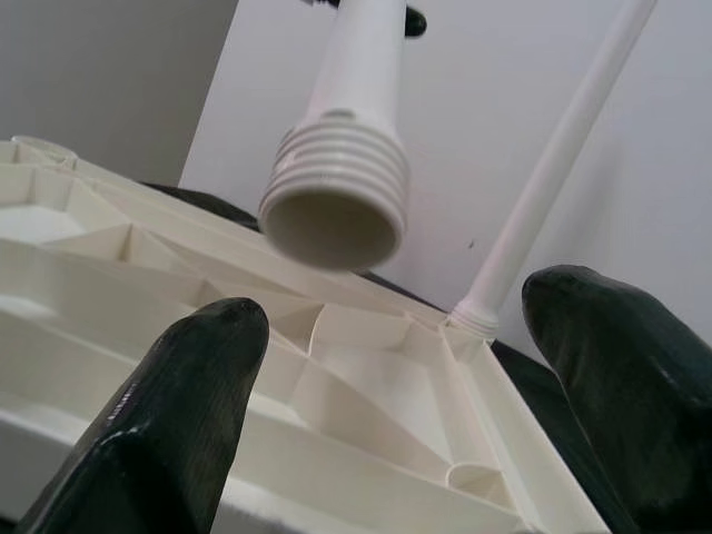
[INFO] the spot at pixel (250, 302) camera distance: 10.3 centimeters
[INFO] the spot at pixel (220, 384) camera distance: 7.2 centimeters
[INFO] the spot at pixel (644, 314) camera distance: 7.0 centimeters
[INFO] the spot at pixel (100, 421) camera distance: 6.3 centimeters
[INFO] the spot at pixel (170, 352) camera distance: 7.2 centimeters
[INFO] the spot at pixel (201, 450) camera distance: 6.6 centimeters
